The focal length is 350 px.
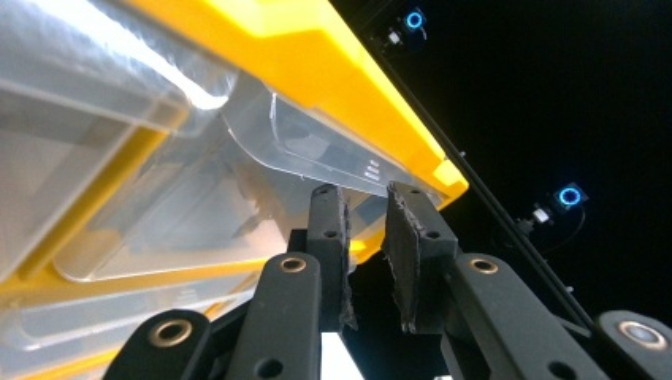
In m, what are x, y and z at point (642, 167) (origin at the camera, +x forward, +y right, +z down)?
(1.032, 0.926, -0.071)

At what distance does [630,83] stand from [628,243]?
0.487 metres

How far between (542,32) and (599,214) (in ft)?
2.092

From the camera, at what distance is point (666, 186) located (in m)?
1.005

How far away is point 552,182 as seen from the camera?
115.4 centimetres

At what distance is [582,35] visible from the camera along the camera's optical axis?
3.597ft

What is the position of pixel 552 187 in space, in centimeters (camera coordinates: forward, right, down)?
(115.3, 72.9, -1.0)

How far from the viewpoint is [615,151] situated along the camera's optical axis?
1069 mm

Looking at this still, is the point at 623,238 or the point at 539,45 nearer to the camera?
the point at 623,238

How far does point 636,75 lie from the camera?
1.016 metres

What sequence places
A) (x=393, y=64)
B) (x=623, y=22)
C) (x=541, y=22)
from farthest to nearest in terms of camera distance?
(x=393, y=64)
(x=541, y=22)
(x=623, y=22)

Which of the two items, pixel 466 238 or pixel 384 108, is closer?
pixel 384 108

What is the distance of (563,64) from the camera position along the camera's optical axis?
1.133m

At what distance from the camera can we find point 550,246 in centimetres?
114.3

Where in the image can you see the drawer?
(317,149)

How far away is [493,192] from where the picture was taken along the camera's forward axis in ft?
4.017

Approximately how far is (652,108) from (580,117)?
0.170m

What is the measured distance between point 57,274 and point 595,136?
1370mm
